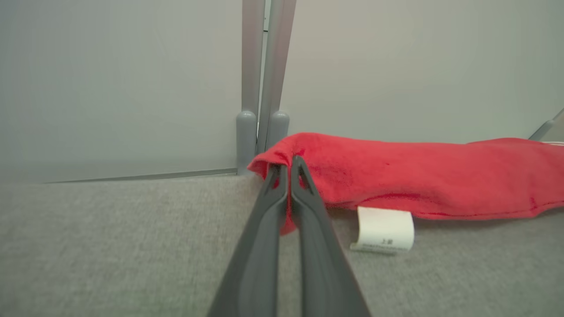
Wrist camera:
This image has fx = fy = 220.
Prompt: distance from camera to pixel (330, 185)?
Response: ~14.4 cm

Prompt: distance from camera to pixel (480, 123)?
Response: ~58.1 cm

Prompt: distance from camera to pixel (163, 306)?
Response: ~8.3 cm

Prompt: distance from camera to pixel (396, 84)?
Response: ~44.8 cm

Prompt: distance from camera to pixel (209, 137)?
Response: ~45.2 cm

Prompt: distance from camera to pixel (476, 75)?
Response: ~46.6 cm

